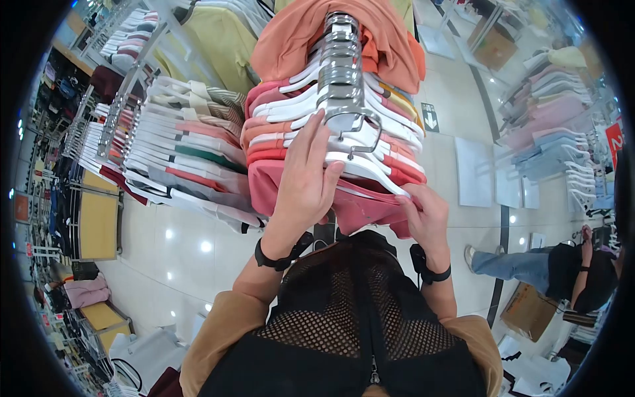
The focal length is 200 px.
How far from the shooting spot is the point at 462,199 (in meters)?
1.37

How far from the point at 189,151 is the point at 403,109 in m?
0.49

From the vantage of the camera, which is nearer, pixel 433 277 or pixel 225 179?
pixel 433 277

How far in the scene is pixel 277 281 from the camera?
0.36 m

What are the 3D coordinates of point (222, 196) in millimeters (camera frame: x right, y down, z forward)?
(-236, 3, 450)

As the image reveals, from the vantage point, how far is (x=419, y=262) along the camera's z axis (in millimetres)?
360

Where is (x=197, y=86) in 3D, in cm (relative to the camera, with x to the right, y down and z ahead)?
(-31.4, -27.7, 39.5)

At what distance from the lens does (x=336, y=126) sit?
0.19m

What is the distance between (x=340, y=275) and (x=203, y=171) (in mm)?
379

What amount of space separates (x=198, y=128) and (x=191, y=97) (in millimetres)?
98

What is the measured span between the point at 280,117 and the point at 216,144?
0.19 m

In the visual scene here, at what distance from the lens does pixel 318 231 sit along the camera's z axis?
4.490 ft

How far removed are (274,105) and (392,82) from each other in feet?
0.81

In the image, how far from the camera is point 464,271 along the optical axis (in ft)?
4.78

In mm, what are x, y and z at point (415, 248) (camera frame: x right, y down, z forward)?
(194, 110, 378)

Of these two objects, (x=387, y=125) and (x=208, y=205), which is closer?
(x=387, y=125)

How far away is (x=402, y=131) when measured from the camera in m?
0.37

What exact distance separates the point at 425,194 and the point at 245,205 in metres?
0.46

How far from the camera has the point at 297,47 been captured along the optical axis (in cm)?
30.1

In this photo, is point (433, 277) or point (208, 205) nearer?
point (433, 277)

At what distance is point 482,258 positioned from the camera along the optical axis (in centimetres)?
113.7
